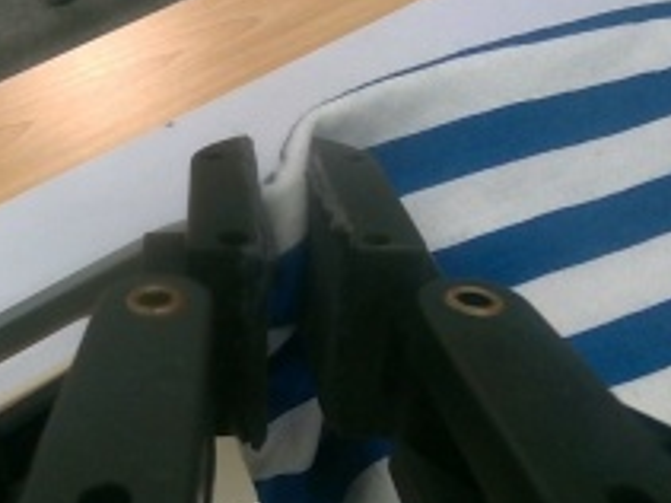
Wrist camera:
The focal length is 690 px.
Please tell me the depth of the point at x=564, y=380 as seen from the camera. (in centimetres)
7.1 cm
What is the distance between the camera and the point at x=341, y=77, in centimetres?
34.6 cm
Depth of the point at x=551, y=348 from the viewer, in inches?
3.0 in
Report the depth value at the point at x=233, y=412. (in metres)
0.088 m
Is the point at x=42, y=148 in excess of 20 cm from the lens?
yes
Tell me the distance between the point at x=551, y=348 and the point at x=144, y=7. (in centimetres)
148.1 cm
